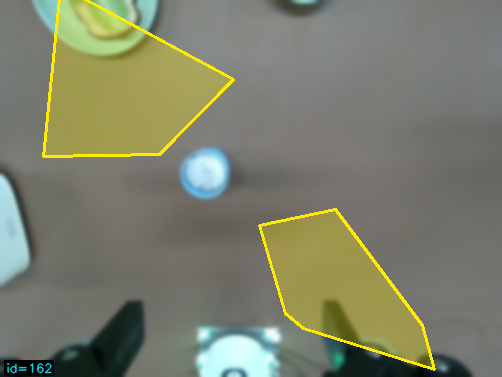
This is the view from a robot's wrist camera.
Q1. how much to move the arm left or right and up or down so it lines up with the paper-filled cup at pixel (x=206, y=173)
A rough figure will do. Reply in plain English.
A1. Needs 7 cm to the left and 6 cm up to point at the paper-filled cup at pixel (x=206, y=173).

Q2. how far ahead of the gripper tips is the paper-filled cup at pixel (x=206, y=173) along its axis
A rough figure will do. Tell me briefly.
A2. 36 cm along the approach axis.

